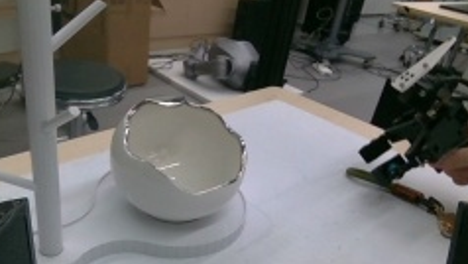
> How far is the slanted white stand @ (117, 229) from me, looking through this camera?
It's roughly 16.4 inches from the lens.
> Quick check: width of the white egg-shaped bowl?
Just about 5.2 inches.
